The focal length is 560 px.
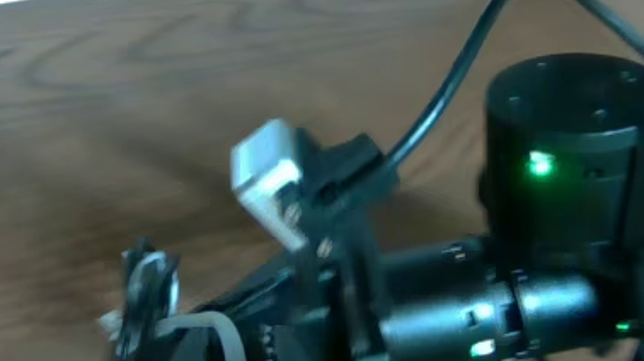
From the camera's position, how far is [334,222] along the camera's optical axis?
0.706 ft

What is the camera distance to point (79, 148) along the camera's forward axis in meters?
0.480

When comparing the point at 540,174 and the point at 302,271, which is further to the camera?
the point at 302,271

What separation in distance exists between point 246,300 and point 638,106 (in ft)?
0.547

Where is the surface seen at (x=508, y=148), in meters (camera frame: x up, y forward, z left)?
(0.011, 0.200, -0.063)

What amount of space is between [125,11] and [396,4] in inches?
14.11

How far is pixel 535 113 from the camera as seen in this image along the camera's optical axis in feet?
0.653

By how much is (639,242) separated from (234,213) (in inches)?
13.99

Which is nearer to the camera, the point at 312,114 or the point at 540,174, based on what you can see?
the point at 540,174

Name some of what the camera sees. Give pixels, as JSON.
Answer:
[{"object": "white cord", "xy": [235, 343]}]

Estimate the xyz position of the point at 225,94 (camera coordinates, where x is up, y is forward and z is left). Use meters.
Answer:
(0.091, 0.573, 0.102)

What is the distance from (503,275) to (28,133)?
419mm

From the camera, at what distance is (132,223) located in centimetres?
46.4

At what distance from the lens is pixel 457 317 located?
9.16 inches

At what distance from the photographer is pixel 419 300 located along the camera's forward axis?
0.234 meters

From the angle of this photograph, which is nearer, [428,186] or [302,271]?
[302,271]

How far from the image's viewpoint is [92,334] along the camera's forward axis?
16.07 inches

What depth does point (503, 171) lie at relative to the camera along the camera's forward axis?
0.205 m
